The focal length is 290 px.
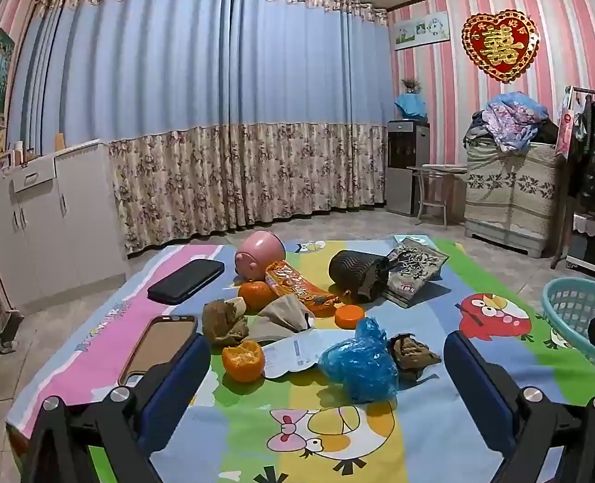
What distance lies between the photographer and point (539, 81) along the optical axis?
1.484 m

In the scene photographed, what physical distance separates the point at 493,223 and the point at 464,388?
2334mm

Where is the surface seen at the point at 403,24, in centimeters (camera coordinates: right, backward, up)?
(117.6, -251.6, 264.3)

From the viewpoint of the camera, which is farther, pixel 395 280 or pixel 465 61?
pixel 465 61

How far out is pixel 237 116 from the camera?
7.514ft

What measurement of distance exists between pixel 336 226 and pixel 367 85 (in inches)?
66.05

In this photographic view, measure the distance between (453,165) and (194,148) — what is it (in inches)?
94.20

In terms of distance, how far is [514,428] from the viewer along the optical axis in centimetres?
4.4

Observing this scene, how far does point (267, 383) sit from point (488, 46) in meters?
3.122

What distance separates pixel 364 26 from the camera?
2559 millimetres

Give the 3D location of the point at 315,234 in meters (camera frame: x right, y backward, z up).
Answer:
(0.145, -2.373, 0.058)

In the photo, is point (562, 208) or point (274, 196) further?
point (274, 196)

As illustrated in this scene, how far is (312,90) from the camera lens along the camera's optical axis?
2550mm

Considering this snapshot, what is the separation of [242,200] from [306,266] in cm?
210.5

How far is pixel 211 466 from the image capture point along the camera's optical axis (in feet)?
0.524

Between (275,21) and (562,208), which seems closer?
(562,208)

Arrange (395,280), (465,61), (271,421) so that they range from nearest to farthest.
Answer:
(271,421) → (395,280) → (465,61)

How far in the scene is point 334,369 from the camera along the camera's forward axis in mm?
226

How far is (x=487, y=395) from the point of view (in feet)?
0.199

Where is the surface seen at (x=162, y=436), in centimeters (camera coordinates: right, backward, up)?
(-4.2, -6.4, -5.7)

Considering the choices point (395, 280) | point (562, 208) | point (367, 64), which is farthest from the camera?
point (367, 64)

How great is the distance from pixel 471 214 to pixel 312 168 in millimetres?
1567

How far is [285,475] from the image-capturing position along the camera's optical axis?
0.154 meters
